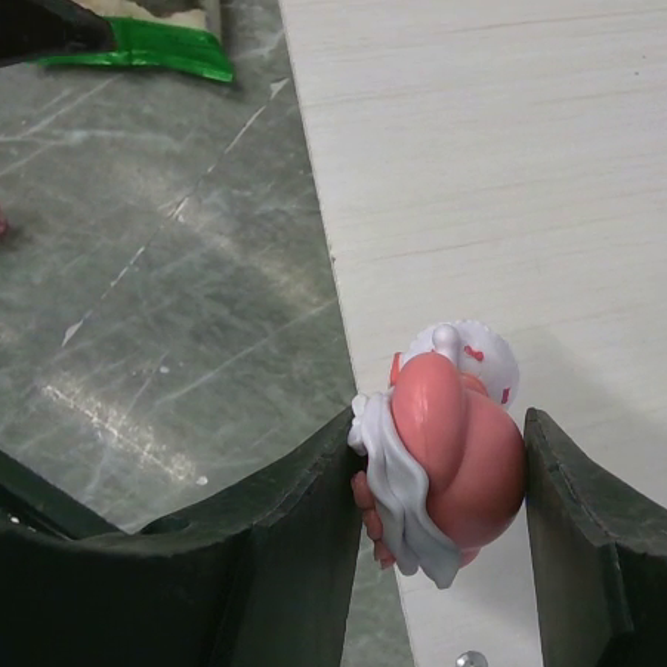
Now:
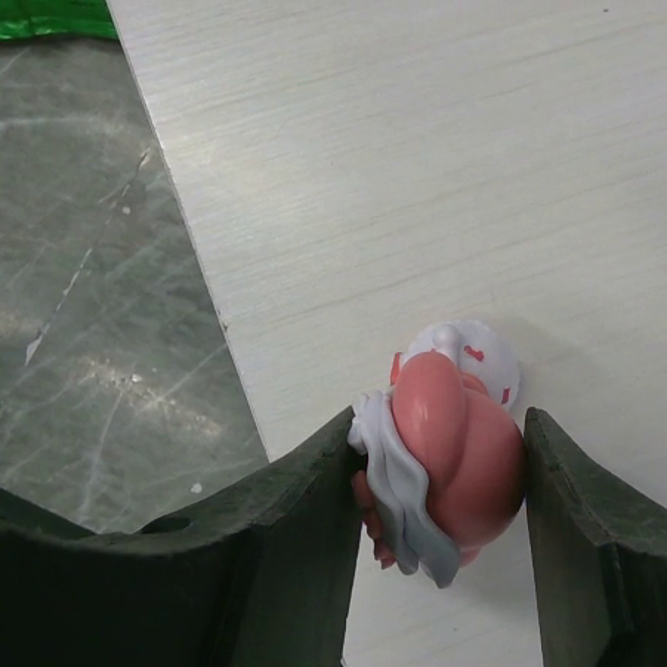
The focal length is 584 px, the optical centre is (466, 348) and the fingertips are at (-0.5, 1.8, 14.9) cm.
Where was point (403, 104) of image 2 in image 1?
[485, 117]
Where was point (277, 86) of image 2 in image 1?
[397, 92]
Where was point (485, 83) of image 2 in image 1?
[546, 111]
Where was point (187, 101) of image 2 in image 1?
[328, 93]
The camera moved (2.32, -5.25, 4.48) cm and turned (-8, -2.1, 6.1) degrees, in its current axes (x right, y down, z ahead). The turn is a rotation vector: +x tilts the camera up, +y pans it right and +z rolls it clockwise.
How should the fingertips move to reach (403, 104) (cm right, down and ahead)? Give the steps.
Same point in image 1: (485, 117)
Lens distortion: small
Without the rotation = (485, 117) rotated by (8, 2.1, -6.1) degrees = (478, 14)
Disparity in y = 14 - 104 = -90 px
Pixels from centre = 14 - 348 = -334 px
Depth = (focal length · move down - pixels from centre · move ahead) / disparity = (584 · (-5.25) - (-334) · 4.48) / (-90) = (-3066 - (-1496.32)) / (-90) = -1569.68 / (-90) = 17.4 cm
Right of the camera = (x - centre x) · depth / focal length = (403 - 466) · 17.4 / 584 = -1.9 cm
Down from the camera = (y - centre y) · depth / focal length = (104 - 348) · 17.4 / 584 = -7.3 cm
Offset = (right, down, depth) - fingertips = (-1.9, -7.3, 17.4) - (-0.5, 1.8, 14.9) = (-1.4, -9.1, 2.5) cm
If I closed now, would that point be between the fingertips? no
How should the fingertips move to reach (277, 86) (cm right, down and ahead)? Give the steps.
Same point in image 1: (397, 92)
Lens distortion: small
Without the rotation = (397, 92) rotated by (8, 2.1, -6.1) degrees = (381, -2)
Disparity in x = 381 - 277 = 104 px
Pixels from centre = 381 - 466 = -85 px
Depth = (focal length · move right - pixels from centre · move ahead) / disparity = (584 · 2.32 - (-85) · 4.48) / 104 = (1354.88 - (-380.8)) / 104 = 1735.68 / 104 = 16.7 cm
Right of the camera = (x - centre x) · depth / focal length = (277 - 466) · 16.7 / 584 = -5.4 cm
Down from the camera = (y - centre y) · depth / focal length = (86 - 348) · 16.7 / 584 = -7.5 cm
Offset = (right, down, depth) - fingertips = (-5.4, -7.5, 16.7) - (-0.5, 1.8, 14.9) = (-4.9, -9.3, 1.8) cm
If I closed now, would that point be between the fingertips? no
